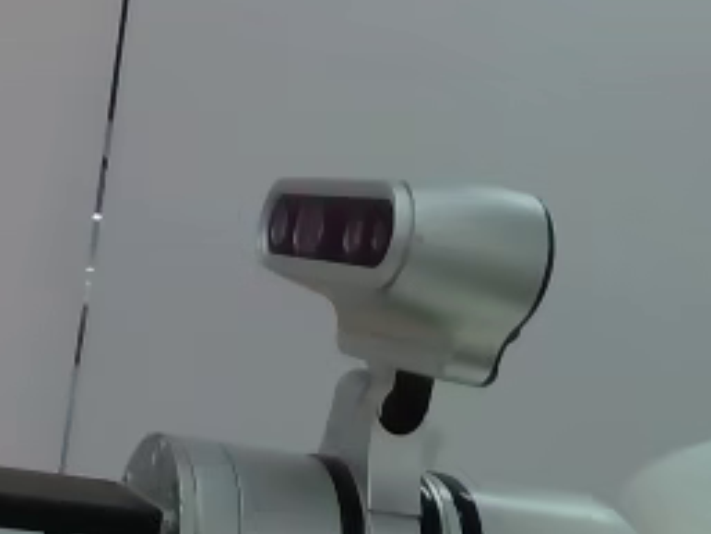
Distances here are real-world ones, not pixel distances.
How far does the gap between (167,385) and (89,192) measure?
11.5cm

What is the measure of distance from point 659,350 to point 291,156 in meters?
0.223

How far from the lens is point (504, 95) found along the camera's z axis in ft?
2.945

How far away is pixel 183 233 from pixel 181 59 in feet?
0.317

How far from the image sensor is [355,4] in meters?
0.924

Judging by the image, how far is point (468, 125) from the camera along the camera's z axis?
89.9 cm

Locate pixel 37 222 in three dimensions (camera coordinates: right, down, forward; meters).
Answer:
(-0.164, -0.022, 0.883)

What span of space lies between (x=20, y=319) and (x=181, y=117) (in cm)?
14.7

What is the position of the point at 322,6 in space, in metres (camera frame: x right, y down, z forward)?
(-0.018, -0.139, 0.928)

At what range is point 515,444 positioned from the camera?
2.835 ft

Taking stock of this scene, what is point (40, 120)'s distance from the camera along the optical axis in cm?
88.0

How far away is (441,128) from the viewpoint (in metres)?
0.902

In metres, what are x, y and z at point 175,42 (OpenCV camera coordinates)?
(-0.098, -0.122, 0.943)

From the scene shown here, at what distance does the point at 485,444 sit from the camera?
86.8cm

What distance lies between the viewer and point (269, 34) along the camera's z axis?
93.2 cm

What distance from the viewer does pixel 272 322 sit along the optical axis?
90.4 centimetres

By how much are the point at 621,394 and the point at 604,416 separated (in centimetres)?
1.4
